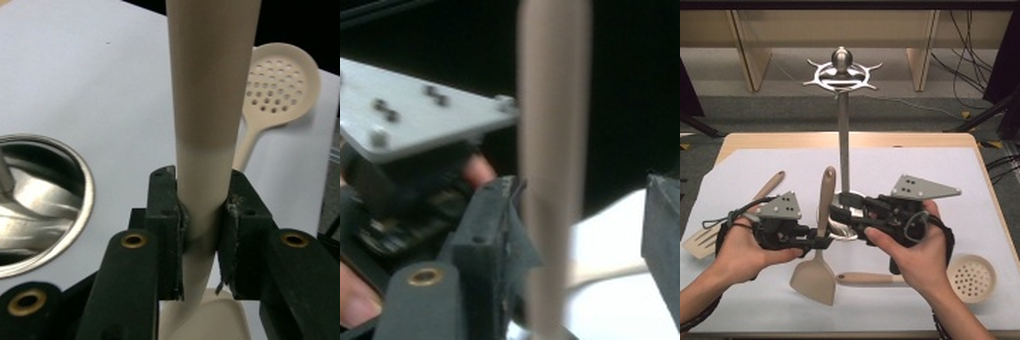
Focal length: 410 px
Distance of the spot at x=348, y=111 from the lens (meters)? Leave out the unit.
0.145
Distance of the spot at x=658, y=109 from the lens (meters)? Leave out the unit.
1.248
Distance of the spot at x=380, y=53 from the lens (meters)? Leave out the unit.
0.913
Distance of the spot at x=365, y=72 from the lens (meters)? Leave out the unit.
0.161
